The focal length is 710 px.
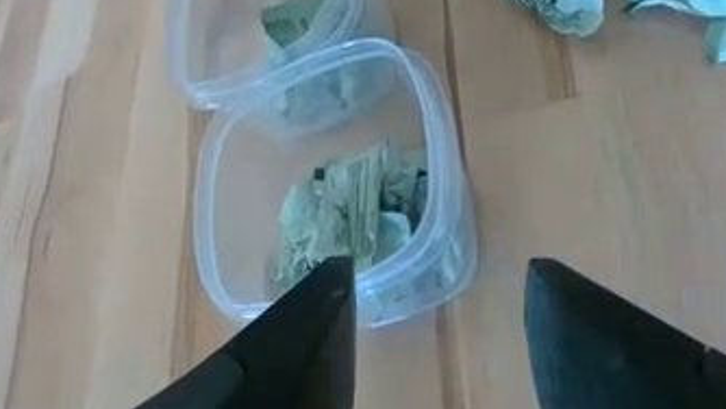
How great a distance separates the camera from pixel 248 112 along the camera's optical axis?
243 mm

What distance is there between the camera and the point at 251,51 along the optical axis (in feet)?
1.099

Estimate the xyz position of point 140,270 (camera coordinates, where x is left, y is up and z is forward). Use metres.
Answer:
(0.098, -0.029, 0.314)

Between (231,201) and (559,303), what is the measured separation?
226 millimetres

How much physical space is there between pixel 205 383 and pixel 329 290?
2.8 cm

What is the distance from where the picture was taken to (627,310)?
86 millimetres

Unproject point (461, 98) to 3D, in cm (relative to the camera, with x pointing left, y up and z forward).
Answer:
(-3.8, 4.0, 26.7)

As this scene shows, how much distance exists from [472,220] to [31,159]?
26.4cm

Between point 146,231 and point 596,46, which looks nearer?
point 596,46

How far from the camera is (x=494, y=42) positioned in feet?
0.881

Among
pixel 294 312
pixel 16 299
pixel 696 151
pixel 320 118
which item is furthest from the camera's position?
pixel 16 299

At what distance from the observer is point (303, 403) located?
0.223 feet

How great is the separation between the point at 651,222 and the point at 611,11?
0.082m

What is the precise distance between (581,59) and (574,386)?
0.185 meters

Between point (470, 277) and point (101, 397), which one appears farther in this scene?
point (101, 397)

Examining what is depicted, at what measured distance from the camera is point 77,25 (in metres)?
0.418

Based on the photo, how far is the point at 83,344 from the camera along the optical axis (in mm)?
312

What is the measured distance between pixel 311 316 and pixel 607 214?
0.162 meters

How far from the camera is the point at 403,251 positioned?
0.622 ft

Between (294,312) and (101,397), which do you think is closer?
(294,312)

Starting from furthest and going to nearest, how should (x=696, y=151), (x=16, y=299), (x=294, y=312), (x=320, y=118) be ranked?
1. (x=16, y=299)
2. (x=320, y=118)
3. (x=696, y=151)
4. (x=294, y=312)

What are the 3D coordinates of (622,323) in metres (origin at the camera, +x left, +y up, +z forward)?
(-0.030, -0.014, 0.081)

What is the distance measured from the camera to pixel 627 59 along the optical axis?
9.41 inches
